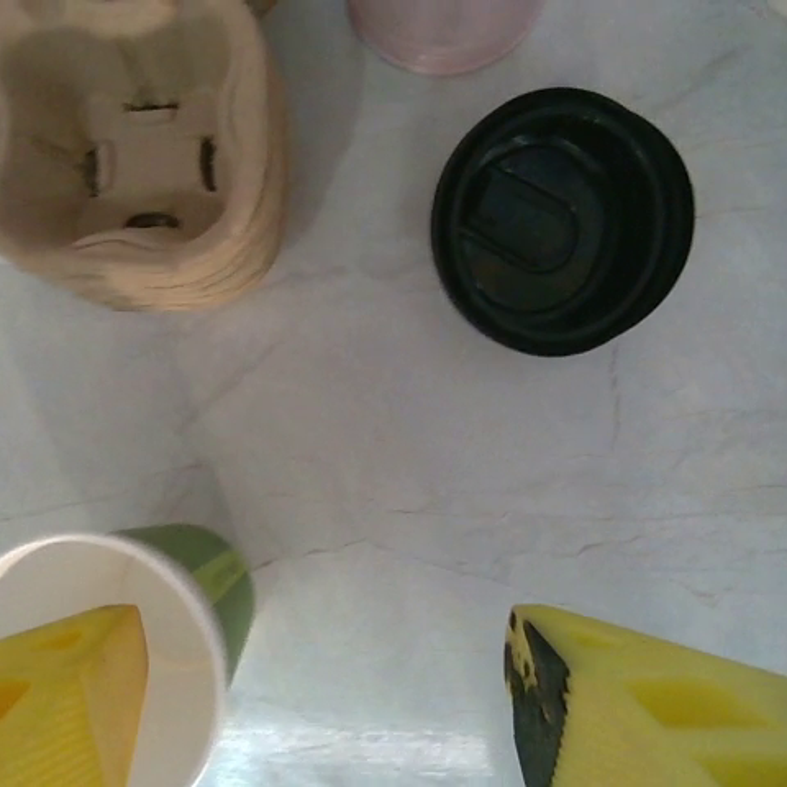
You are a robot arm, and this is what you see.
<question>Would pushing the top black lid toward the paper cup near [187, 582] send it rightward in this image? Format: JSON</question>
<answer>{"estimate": "no"}</answer>
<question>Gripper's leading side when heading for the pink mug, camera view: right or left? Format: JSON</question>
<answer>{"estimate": "right"}</answer>
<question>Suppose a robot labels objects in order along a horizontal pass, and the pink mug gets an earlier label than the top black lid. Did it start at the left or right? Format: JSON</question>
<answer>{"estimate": "left"}</answer>
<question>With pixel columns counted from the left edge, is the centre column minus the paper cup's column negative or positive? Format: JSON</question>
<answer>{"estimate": "positive"}</answer>
